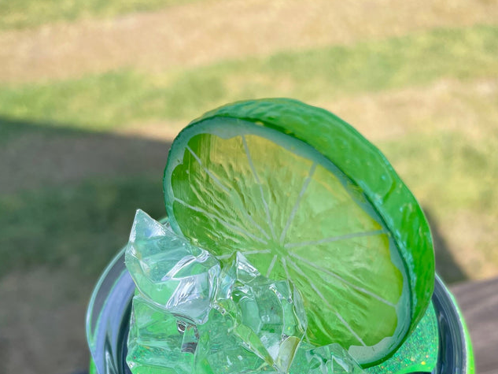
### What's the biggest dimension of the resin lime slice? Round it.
approx. 6 cm

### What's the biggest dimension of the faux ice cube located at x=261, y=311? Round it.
approx. 3 cm

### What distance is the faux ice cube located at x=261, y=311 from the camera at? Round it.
approx. 25 cm

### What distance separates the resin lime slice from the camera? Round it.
approx. 23 cm

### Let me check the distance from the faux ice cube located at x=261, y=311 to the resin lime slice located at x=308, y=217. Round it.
approx. 3 cm

